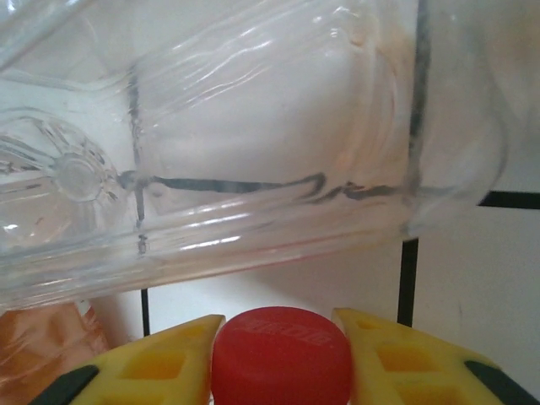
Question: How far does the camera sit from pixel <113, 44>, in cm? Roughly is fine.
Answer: 13 cm

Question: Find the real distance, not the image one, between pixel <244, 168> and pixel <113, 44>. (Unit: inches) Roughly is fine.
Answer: 3 in

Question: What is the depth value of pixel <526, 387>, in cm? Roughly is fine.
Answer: 8 cm

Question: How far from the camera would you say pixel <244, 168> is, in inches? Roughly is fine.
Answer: 4 in

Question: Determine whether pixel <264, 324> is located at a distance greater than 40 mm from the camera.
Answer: Yes

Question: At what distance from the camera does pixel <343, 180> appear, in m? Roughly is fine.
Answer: 0.09 m

